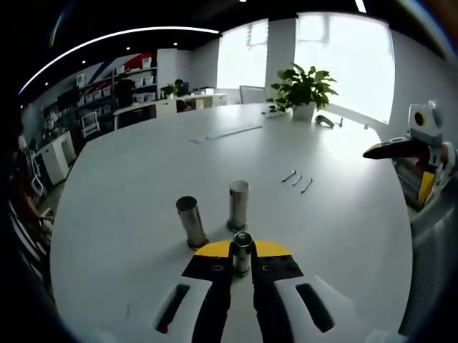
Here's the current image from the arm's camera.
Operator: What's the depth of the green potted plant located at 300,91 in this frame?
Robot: about 71.8 centimeters
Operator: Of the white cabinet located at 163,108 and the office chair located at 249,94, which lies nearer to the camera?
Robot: the office chair
